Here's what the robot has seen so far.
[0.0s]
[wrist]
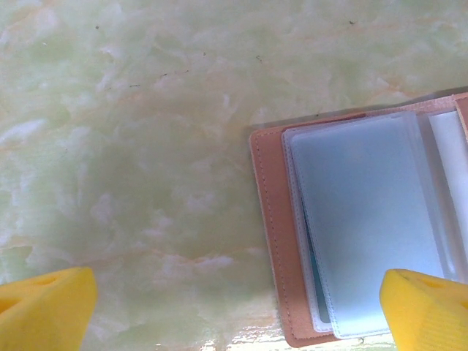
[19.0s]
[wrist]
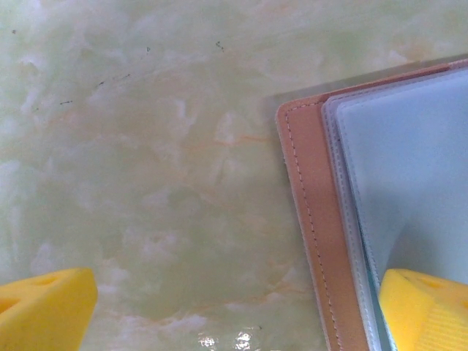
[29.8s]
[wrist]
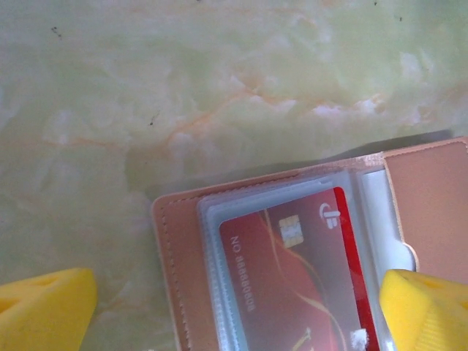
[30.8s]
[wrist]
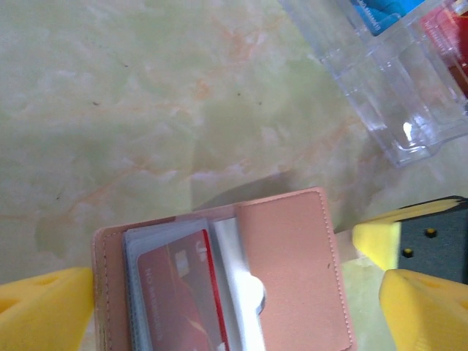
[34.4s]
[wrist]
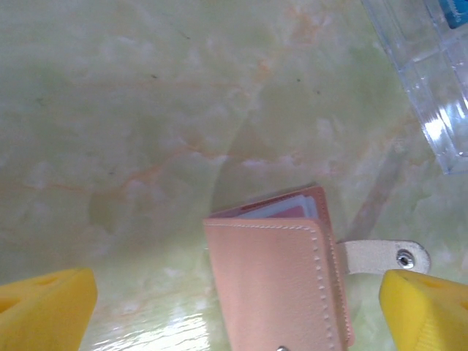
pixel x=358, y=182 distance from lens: 20.1 cm
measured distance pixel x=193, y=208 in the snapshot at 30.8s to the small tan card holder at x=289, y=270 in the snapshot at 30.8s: 6.4 cm
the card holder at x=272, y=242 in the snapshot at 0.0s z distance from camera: 14.1 cm
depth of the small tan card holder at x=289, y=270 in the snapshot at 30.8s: 15.8 cm
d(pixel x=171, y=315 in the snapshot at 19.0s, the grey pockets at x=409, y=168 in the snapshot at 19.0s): 10.2 cm
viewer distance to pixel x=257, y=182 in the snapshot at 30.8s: 19.2 cm
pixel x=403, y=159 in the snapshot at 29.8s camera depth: 13.2 cm
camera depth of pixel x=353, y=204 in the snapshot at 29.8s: 12.0 cm
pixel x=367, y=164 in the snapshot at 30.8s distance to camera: 24.2 cm
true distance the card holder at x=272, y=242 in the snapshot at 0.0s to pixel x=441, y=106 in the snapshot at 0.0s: 11.0 cm
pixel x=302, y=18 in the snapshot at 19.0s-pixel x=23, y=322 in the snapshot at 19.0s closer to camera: Pixel x=23, y=322 in the snapshot at 19.0s
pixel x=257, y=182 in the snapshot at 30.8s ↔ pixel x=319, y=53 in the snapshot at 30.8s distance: 13.2 cm
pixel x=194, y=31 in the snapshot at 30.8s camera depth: 19.3 cm
